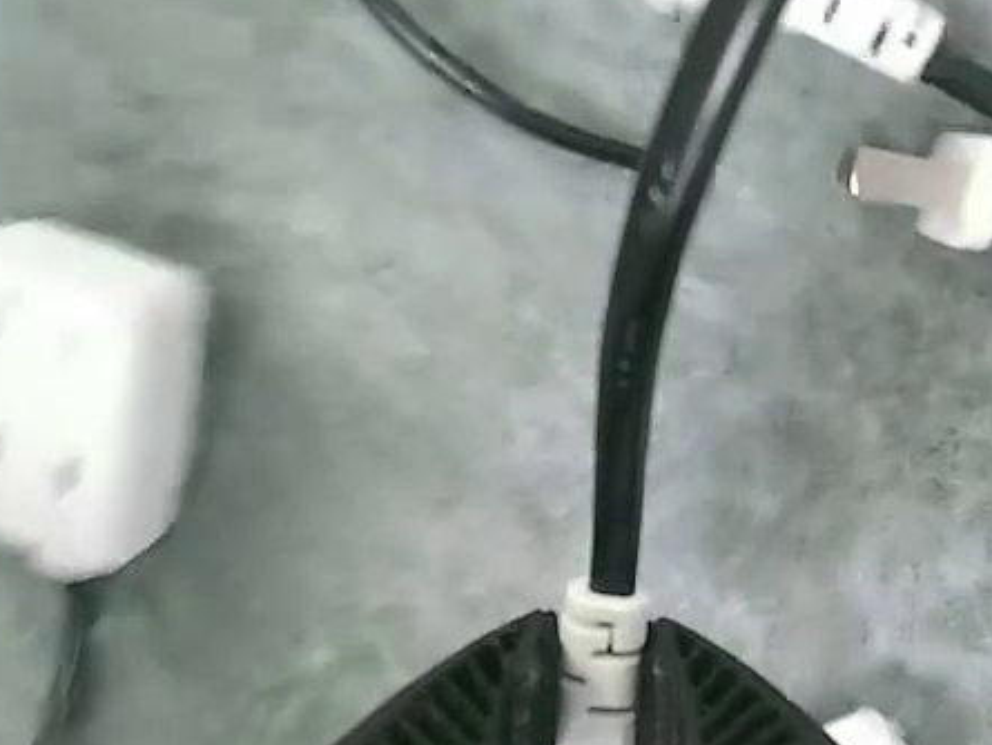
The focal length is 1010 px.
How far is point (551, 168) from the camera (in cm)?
18.2
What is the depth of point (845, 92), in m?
0.170
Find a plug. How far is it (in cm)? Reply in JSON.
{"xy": [67, 331], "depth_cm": 16.5}
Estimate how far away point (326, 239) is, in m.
0.187
